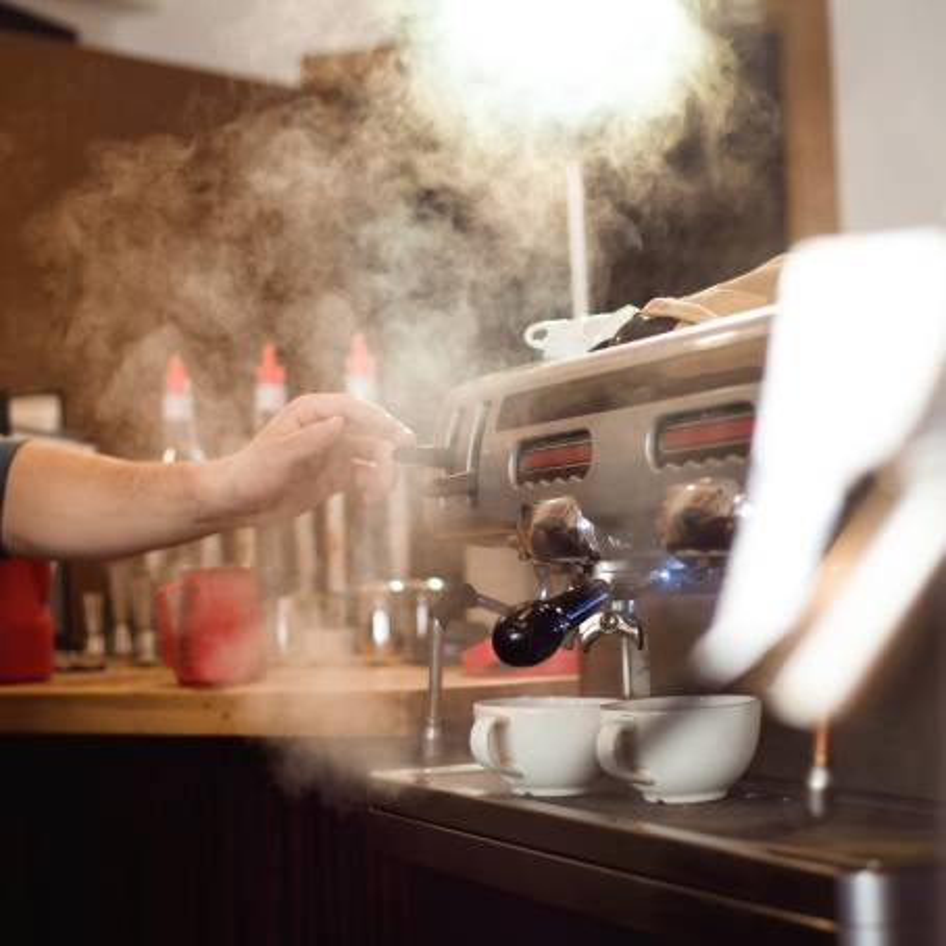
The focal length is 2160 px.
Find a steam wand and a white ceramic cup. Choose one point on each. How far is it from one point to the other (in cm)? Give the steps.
Steam wand: at (436, 661), depth ≈ 183.5 cm
White ceramic cup: at (680, 744), depth ≈ 156.3 cm
Difference across the image ≈ 18.5 cm
Depth difference = 183.5 - 156.3 = 27.2 cm
Straight-line distance = √(difference across the image² + depth difference²) = √(18.5² + 27.2²) = 32.9 cm
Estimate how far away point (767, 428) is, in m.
1.52
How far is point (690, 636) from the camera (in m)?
1.78
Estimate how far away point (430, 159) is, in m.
2.25
